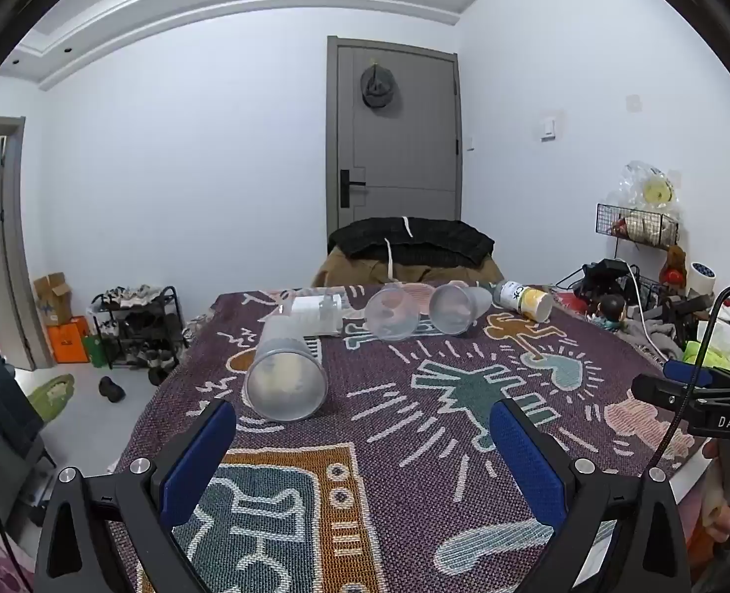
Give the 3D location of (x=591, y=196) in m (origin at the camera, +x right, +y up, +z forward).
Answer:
(0.858, 0.393, 0.876)

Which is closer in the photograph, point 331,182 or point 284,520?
point 284,520

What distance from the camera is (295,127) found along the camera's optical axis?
5.236 feet

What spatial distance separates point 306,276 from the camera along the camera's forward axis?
6.232ft

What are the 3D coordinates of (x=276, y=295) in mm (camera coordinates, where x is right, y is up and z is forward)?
(-184, 3, 619)

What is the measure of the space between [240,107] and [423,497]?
6.580 feet

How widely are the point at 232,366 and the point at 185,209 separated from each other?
164.4 cm

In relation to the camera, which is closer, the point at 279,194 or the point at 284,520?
the point at 284,520

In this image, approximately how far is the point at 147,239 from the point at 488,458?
210.9 centimetres

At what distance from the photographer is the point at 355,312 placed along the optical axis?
1.985 ft

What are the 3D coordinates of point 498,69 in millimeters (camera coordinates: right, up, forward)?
(744, 1278, 1227)

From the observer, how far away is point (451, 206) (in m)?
1.935

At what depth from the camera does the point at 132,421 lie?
3.792ft

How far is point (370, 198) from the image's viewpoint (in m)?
1.819

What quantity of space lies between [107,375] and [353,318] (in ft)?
6.682

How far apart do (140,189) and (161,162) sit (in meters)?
0.223

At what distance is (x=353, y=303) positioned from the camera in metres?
0.628

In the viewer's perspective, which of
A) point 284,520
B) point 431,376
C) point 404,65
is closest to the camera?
point 284,520

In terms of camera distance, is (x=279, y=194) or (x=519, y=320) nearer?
(x=519, y=320)

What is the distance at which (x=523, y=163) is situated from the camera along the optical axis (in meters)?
1.250

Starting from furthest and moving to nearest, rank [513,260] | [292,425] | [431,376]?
[513,260] → [431,376] → [292,425]

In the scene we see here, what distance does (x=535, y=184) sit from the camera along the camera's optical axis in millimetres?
1190

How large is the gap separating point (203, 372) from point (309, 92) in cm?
179.7
